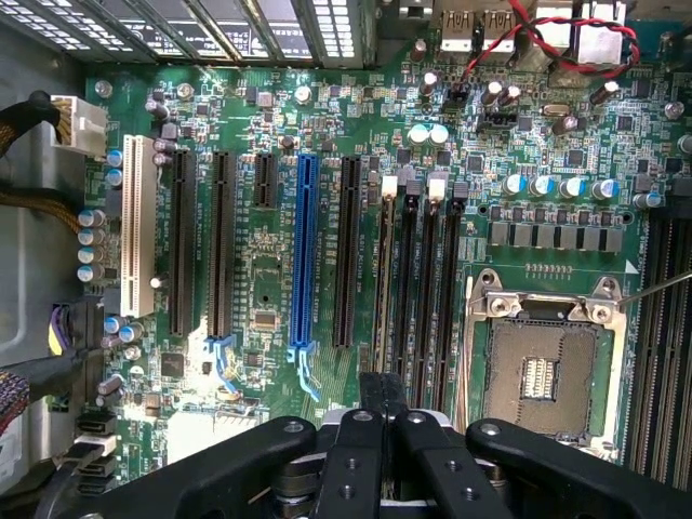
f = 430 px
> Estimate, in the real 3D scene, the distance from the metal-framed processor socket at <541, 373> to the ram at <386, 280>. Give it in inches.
Roughly 3 in.
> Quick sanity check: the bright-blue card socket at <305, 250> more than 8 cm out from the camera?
Yes.
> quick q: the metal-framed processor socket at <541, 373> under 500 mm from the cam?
Yes.
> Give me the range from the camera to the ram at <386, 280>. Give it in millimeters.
Roughly 203 mm.
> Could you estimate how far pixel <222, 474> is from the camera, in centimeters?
Roughly 8 cm.
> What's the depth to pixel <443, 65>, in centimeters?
Roughly 20 cm.
